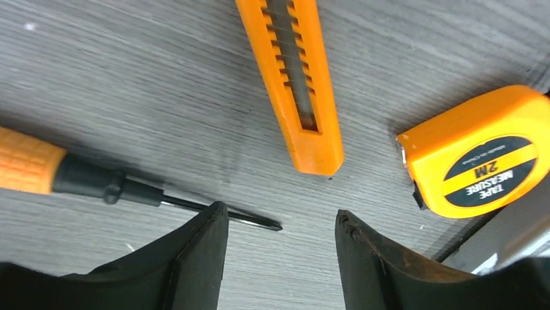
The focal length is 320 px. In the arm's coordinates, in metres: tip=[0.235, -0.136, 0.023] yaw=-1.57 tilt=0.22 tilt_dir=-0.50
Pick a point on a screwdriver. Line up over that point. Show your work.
Screwdriver: pixel (25, 164)
Where the gripper would land: (277, 193)
Error right in the picture ≈ -0.096 m
Error up in the picture ≈ 0.037 m
Picture right, in the arm's axes = (cos(yaw), sin(yaw)) = (cos(-1.57), sin(-1.57)) = (0.001, -1.000)
Picture up, in the arm's axes = (-sin(yaw), cos(yaw)) = (1.000, 0.001)
Move = error right × picture right + error up × picture up = -0.096 × (0.001, -1.000) + 0.037 × (1.000, 0.001) = (0.037, 0.096) m
Target = tip + move = (0.235, -0.136) + (0.037, 0.096) = (0.272, -0.040) m
Distance to move = √(0.037² + 0.096²) = 0.103 m
Lined up before moving (within 0.02 m)? 0.103 ≥ 0.02, so no
